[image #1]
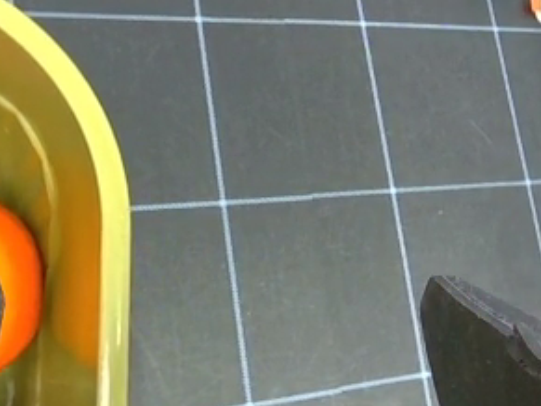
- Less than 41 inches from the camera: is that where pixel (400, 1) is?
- yes
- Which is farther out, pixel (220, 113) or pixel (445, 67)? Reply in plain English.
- Checking pixel (220, 113) against pixel (445, 67), the farther from the camera turns out to be pixel (445, 67).
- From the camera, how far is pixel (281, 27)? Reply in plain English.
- Judging by eye, pixel (281, 27) is 17.2 inches from the camera.
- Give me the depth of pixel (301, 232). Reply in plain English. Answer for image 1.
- Relative to the camera, pixel (301, 232) sits at a depth of 16.2 inches.
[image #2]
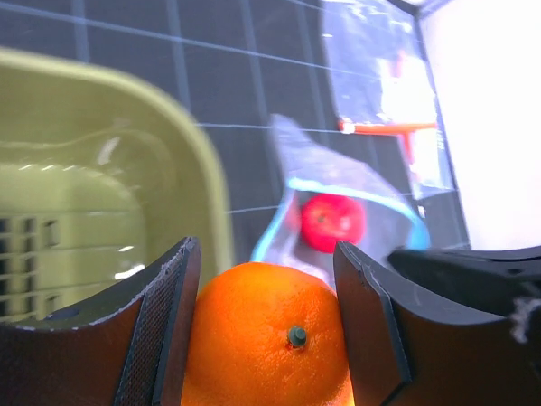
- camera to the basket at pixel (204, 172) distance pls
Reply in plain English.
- The camera is separated from the basket at pixel (204, 172) by 9.1 inches.
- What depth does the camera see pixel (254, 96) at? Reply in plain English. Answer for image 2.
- Looking through the camera, pixel (254, 96) is about 18.7 inches away.
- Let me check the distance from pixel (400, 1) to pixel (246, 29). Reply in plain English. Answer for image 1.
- From pixel (400, 1) to pixel (246, 29) it is 4.5 inches.
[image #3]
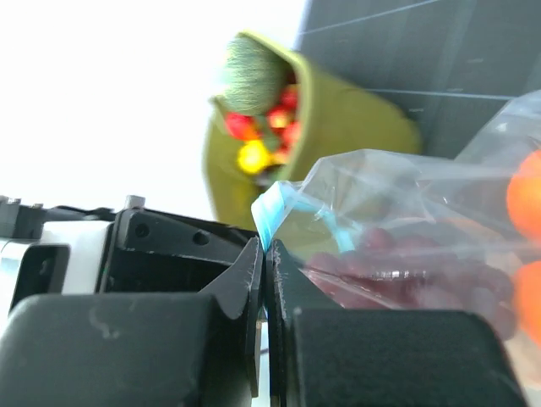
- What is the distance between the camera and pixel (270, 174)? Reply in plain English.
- The estimated depth of pixel (270, 174) from the camera is 23.4 inches.
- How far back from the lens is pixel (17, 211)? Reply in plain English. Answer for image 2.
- Judging by eye, pixel (17, 211) is 11.4 inches from the camera.
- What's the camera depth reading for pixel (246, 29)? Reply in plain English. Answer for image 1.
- From the lens, pixel (246, 29) is about 16.8 inches away.
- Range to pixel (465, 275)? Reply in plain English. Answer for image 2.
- Seen from the camera, pixel (465, 275) lies at a depth of 8.8 inches.
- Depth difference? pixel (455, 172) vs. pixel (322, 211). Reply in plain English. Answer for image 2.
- From the viewpoint, pixel (455, 172) is farther than pixel (322, 211) by approximately 11.6 inches.
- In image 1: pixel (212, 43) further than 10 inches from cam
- yes
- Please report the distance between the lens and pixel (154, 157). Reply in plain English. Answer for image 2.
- The camera is separated from pixel (154, 157) by 10.8 inches.
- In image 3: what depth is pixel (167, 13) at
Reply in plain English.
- The z-distance from the camera to pixel (167, 13) is 26.2 inches.
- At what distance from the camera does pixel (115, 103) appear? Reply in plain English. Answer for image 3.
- Seen from the camera, pixel (115, 103) lies at a depth of 27.3 inches.
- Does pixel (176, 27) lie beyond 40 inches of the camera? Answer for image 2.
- no
